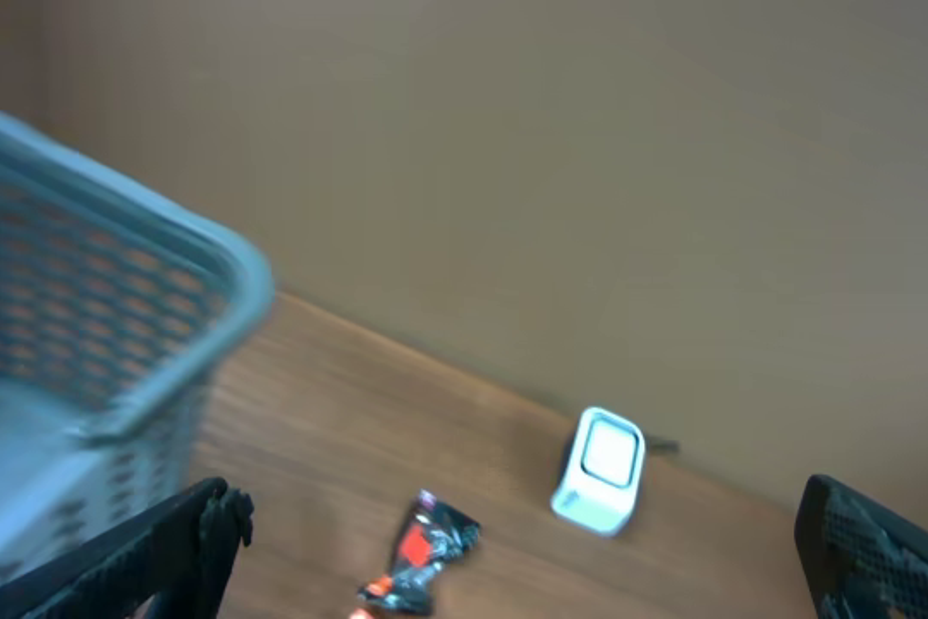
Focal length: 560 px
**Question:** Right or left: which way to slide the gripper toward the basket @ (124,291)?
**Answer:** Left.

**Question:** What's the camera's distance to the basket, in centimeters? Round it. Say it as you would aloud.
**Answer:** Forty-two centimetres.

